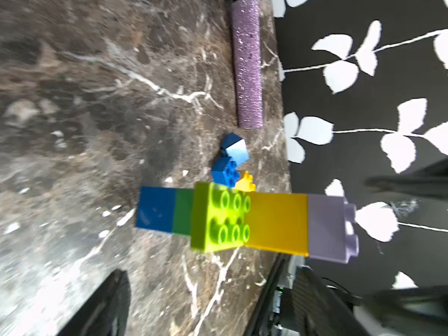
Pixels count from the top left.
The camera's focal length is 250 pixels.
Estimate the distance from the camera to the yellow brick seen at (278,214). ~15 cm.
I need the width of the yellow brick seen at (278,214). ~3 cm.
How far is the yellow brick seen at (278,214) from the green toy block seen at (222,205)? ~4 cm.
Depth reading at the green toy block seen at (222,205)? ~13 cm.
